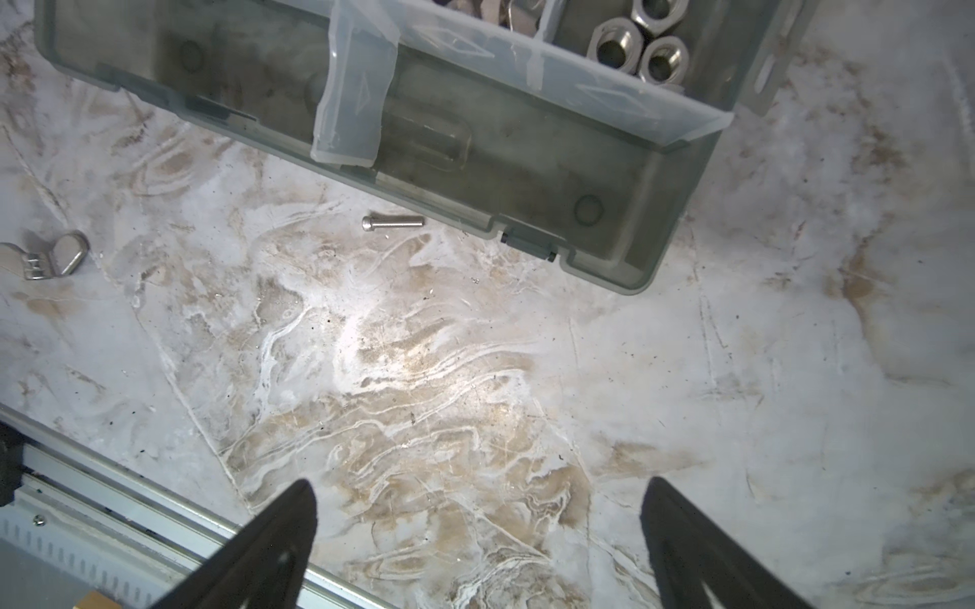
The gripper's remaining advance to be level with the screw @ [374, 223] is 14 centimeters.
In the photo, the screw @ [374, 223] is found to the left of the gripper.
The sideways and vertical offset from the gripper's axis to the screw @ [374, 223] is 6 centimeters to the left and 4 centimeters up.
